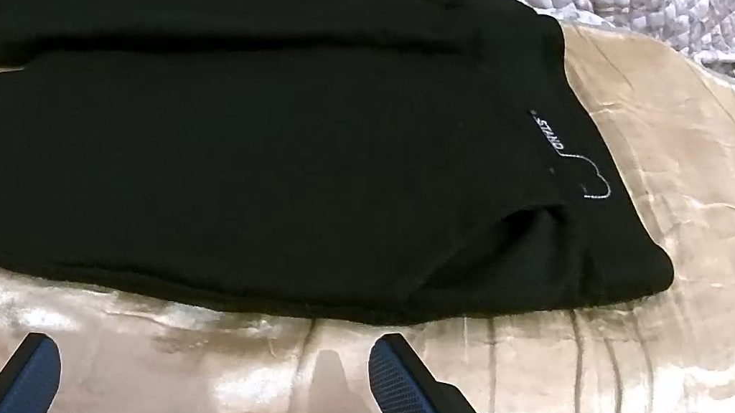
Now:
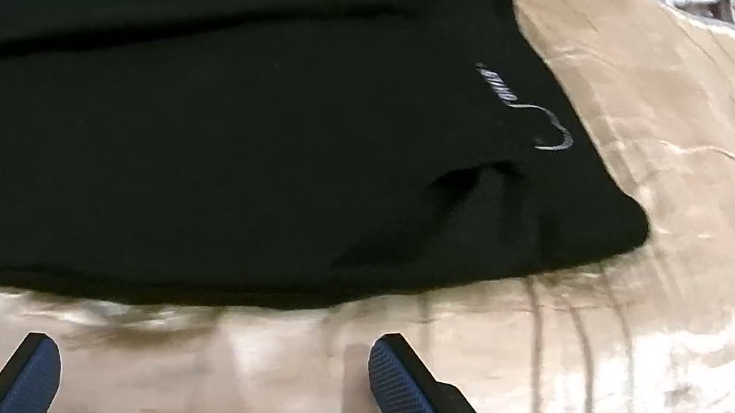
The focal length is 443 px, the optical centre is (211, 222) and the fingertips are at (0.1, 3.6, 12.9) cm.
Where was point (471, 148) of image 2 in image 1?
[525, 190]
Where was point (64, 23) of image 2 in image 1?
[124, 23]
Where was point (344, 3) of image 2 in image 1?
[404, 37]
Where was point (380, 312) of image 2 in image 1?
[455, 332]
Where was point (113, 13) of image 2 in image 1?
[174, 19]
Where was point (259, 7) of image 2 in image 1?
[321, 31]
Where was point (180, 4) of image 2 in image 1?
[242, 19]
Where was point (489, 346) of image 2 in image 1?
[540, 367]
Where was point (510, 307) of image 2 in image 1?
[557, 335]
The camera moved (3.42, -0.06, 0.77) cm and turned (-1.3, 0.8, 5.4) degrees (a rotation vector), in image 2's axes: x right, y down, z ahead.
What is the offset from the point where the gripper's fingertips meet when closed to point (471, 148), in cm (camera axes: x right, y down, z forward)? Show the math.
Same point in image 1: (525, 190)
Lens distortion: too large to triangulate
Estimated depth ~ 15.5 cm
Right of the camera ~ 10.5 cm
Down from the camera ~ -3.0 cm
From the fingertips = (right, down, depth) - fingertips = (10.5, -3.0, 15.5) - (0.1, 3.6, 12.9) = (10.4, -6.6, 2.6) cm
If I closed now, would that point be between the fingertips? no
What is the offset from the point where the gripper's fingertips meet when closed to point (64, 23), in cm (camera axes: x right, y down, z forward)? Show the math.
Same point in image 1: (124, 23)
Lens distortion: too large to triangulate
Estimated depth ~ 28.9 cm
Right of the camera ~ -10.7 cm
Down from the camera ~ -14.6 cm
From the fingertips = (right, down, depth) - fingertips = (-10.7, -14.6, 28.9) - (0.1, 3.6, 12.9) = (-10.8, -18.2, 16.0) cm
If I closed now, would that point be between the fingertips? no
